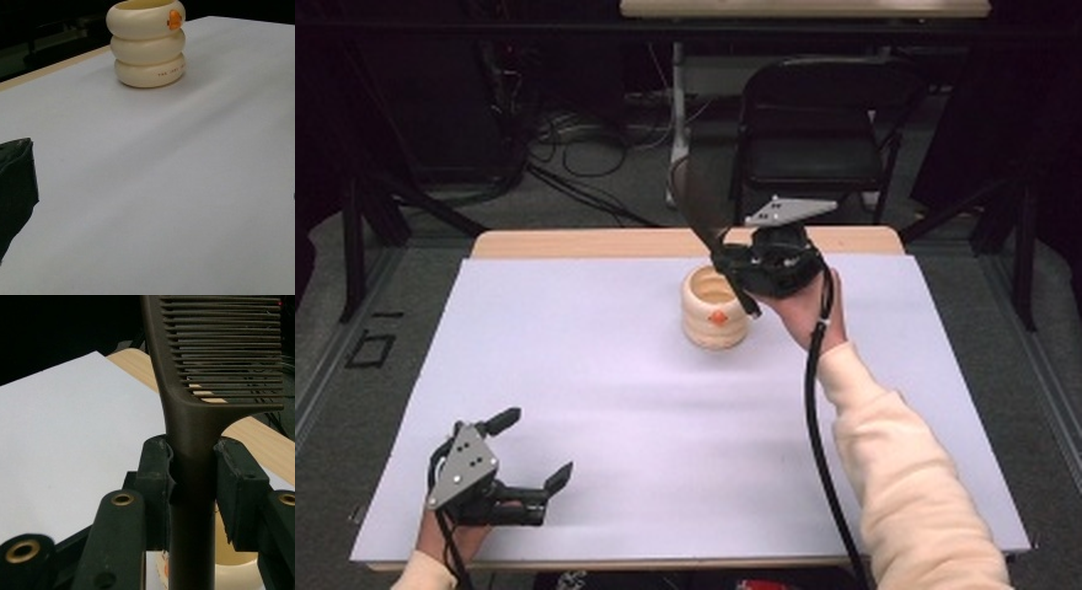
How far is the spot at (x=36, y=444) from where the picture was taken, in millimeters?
392 mm
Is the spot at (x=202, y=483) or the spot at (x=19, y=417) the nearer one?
the spot at (x=202, y=483)
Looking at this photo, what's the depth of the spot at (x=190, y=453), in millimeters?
82 mm
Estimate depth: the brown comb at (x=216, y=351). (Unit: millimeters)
80 mm
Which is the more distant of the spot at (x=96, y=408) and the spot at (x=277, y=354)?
the spot at (x=96, y=408)
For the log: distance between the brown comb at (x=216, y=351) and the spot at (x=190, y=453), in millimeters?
32 mm
